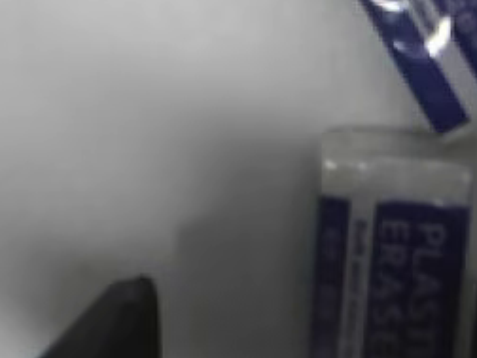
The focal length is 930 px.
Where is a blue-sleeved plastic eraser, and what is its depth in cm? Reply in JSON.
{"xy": [387, 332], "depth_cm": 12.4}
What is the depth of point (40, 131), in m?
0.133
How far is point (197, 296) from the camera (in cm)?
13.7
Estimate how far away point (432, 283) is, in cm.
12.2
